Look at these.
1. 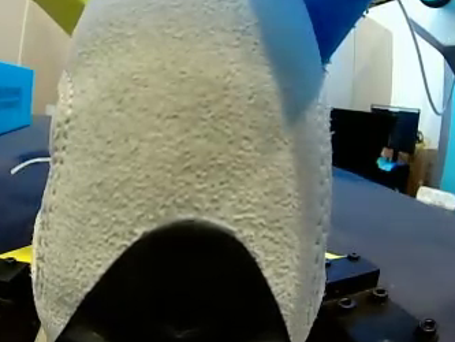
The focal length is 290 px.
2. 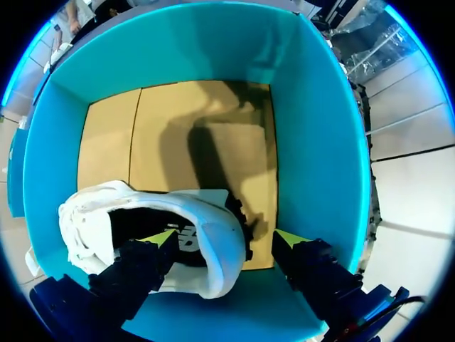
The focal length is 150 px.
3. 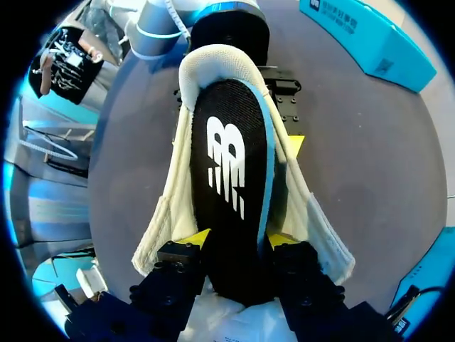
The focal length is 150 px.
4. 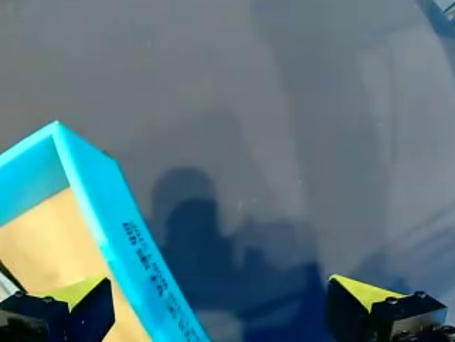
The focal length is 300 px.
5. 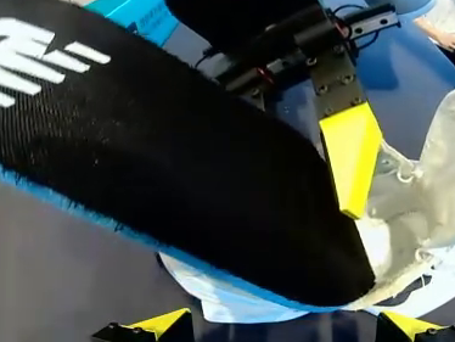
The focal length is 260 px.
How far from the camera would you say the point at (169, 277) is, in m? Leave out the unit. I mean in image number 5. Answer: 0.211
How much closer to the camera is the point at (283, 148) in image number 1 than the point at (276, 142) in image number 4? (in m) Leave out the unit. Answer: 0.294
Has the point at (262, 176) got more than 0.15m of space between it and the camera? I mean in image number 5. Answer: No.
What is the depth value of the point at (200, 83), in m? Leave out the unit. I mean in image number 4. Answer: 0.344
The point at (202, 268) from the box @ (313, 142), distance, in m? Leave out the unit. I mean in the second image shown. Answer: 0.153
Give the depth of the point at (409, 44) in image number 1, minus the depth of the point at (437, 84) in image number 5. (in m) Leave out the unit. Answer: 2.182
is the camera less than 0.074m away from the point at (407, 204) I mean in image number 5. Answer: No.
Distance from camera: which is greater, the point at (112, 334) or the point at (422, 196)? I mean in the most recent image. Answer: point at (422, 196)
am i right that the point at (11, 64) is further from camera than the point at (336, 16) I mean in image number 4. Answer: No.
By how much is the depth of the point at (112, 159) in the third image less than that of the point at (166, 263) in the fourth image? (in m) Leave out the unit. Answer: 0.100
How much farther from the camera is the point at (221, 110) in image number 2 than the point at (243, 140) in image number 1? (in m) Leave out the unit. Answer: 0.152
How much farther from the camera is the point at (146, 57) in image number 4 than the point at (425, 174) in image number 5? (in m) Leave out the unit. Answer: 0.223
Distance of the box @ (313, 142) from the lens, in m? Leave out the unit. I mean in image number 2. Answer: 0.111
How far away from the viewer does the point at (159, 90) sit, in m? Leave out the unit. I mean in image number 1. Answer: 0.043
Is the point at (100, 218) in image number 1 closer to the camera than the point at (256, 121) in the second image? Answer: Yes.
